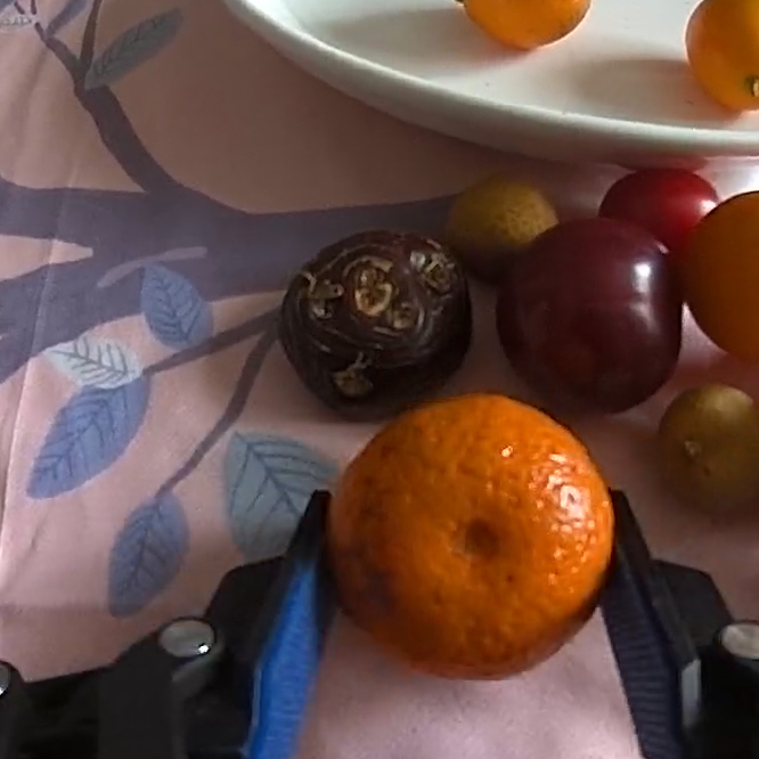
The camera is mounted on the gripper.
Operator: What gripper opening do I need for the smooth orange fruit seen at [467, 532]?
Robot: 4.2cm
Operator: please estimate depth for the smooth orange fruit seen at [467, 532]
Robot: 9.5cm
